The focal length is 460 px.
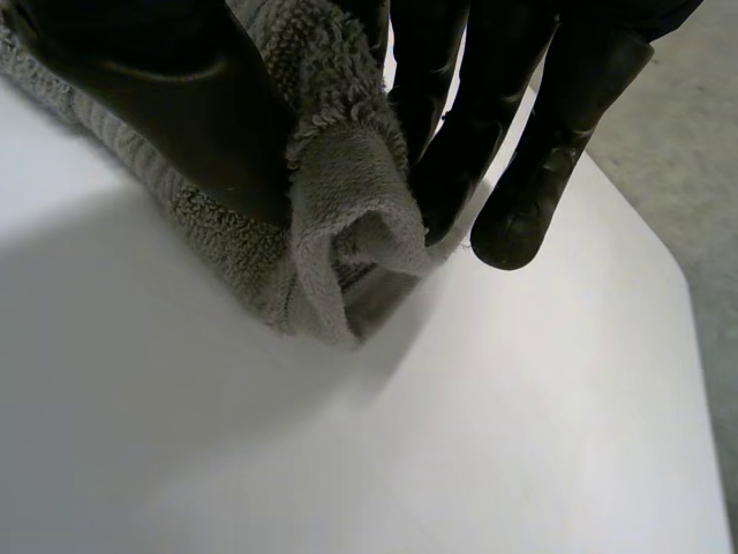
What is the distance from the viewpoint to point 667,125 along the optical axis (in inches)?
19.97

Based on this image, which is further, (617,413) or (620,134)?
(620,134)

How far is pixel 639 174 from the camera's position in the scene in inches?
21.33

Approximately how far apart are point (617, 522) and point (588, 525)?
0.026 metres

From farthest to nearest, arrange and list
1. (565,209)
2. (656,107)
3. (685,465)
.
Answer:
(656,107)
(565,209)
(685,465)

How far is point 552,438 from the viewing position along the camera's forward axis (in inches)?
8.93

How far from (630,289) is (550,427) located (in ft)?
0.721

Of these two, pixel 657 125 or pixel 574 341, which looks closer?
pixel 574 341

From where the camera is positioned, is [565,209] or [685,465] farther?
[565,209]

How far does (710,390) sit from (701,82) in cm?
39.9

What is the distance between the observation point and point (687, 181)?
0.521 meters

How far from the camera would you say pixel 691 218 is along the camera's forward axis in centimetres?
53.4

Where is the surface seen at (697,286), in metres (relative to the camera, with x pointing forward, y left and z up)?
(0.563, -0.415, -0.017)

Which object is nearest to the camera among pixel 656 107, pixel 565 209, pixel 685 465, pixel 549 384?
pixel 549 384

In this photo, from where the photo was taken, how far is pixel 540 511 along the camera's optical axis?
0.201 meters

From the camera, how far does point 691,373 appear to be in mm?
376

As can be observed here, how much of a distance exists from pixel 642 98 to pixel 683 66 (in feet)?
0.147

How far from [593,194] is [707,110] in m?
0.161

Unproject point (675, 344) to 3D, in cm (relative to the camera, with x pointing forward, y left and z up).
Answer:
(38.9, -26.8, -6.2)

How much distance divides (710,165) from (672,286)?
0.491 feet

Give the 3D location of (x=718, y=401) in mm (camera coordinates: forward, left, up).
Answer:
(610, -480, -173)

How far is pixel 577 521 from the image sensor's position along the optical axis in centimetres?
21.3

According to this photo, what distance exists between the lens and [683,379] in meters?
0.360
